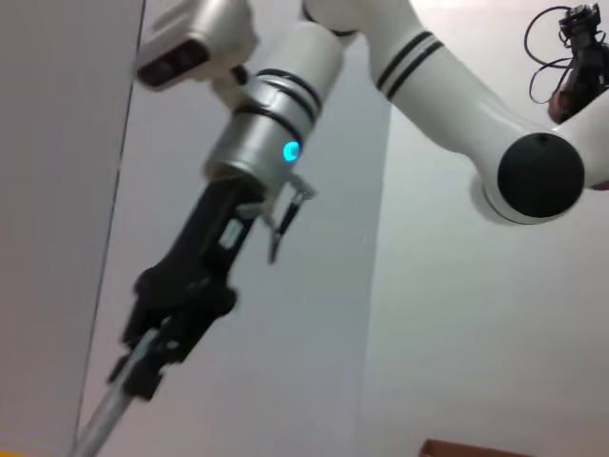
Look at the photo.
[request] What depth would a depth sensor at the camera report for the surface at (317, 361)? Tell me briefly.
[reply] Along the camera's viewing axis, the surface at (317, 361) is 82.1 centimeters out.
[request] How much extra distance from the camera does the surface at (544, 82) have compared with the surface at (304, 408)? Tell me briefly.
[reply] The front-to-back separation from the surface at (304, 408) back to the surface at (544, 82) is 174.0 centimeters.
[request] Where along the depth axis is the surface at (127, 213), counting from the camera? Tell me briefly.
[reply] From the lens, the surface at (127, 213) is about 87.3 centimeters away.
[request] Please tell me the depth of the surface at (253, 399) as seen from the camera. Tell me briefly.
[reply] The surface at (253, 399) lies at roughly 82.2 centimeters from the camera.
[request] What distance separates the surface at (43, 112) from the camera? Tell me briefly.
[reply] Relative to the camera, the surface at (43, 112) sits at a depth of 68.7 centimeters.
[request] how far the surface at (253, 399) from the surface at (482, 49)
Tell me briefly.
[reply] The Euclidean distance from the surface at (253, 399) to the surface at (482, 49) measures 233.2 centimeters.
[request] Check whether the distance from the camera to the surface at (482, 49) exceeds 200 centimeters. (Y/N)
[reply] Y.
